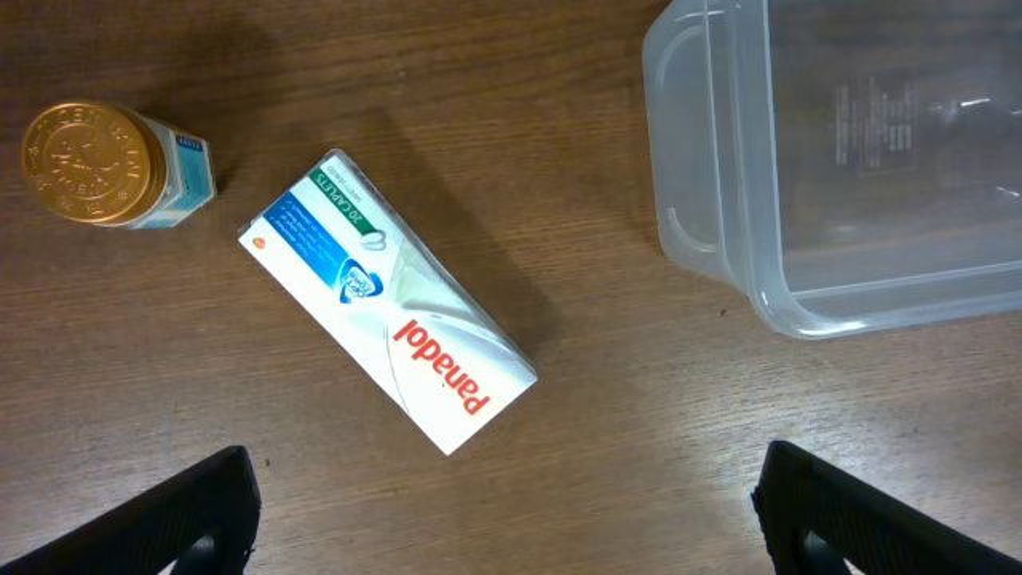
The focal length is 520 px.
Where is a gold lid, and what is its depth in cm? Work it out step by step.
Pixel: (93, 165)
Endpoints: (93, 103), (93, 222)
Span in the image = 222 − 103 = 119 px
Real span ≈ 3.8 cm
Depth = focal length × real span ÷ span in the image = 520 × 3.8 ÷ 119 = 16.6 cm
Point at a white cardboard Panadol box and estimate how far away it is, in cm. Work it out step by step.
Pixel: (339, 248)
Endpoints: (287, 192), (491, 417)
Span in the image = √((491 − 287)² + (417 − 192)²) = 304 px
Real span ≈ 11.8 cm
Depth = focal length × real span ÷ span in the image = 520 × 11.8 ÷ 304 = 20.2 cm
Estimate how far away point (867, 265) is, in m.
0.254
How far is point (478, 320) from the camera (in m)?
0.212
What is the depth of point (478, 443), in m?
0.245
